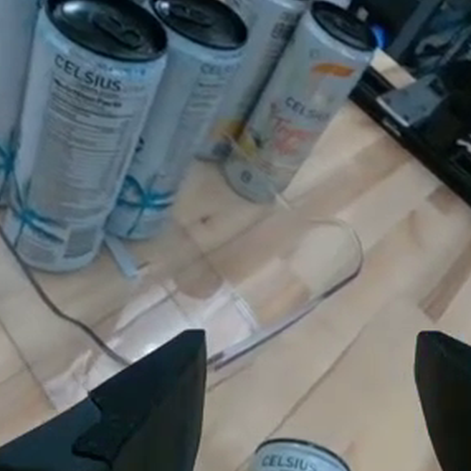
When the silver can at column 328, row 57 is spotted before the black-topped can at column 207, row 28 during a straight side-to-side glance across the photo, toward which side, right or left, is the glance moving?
left
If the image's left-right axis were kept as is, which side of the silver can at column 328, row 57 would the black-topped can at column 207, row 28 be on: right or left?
left
